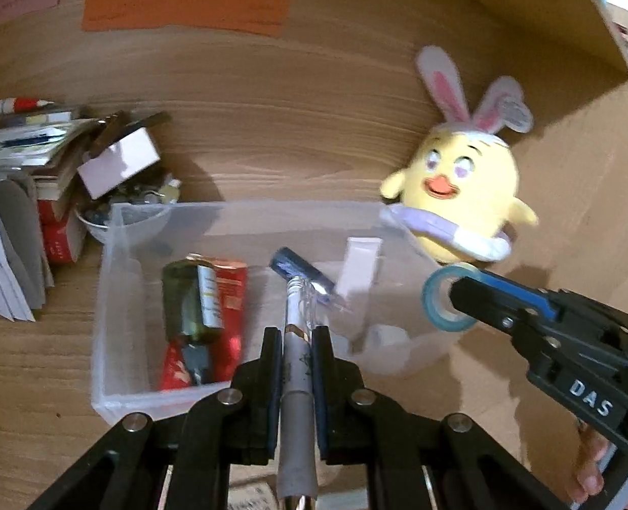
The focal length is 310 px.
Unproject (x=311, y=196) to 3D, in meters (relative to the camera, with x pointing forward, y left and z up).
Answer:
(0.415, 0.003, 0.079)

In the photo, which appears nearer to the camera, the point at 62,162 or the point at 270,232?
the point at 62,162

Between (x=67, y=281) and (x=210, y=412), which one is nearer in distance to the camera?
(x=210, y=412)

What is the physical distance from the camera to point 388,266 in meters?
0.312

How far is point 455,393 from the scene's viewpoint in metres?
0.244

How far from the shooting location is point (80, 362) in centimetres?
17.7

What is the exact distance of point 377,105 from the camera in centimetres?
35.6

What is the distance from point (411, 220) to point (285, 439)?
0.305 metres

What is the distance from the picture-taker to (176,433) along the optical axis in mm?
64

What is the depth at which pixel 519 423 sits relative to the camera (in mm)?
226

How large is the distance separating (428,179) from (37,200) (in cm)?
40.3

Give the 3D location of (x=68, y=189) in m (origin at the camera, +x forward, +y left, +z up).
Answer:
(0.208, 0.217, 0.059)

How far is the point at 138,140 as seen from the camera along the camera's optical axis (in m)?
0.222

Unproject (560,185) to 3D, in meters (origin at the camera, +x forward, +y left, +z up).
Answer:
(0.296, -0.315, 0.088)

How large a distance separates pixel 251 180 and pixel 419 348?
0.894 ft

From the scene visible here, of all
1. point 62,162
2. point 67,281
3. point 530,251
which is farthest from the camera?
point 530,251

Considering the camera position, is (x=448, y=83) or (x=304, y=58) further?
(x=448, y=83)

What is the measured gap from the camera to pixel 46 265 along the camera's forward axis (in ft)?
0.664

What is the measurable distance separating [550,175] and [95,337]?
47.8 centimetres

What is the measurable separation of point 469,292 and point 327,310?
0.133 meters

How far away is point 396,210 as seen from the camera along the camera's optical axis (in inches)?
14.56

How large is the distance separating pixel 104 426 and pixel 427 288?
8.90 inches

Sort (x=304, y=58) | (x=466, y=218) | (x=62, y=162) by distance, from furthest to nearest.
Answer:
(x=466, y=218)
(x=304, y=58)
(x=62, y=162)
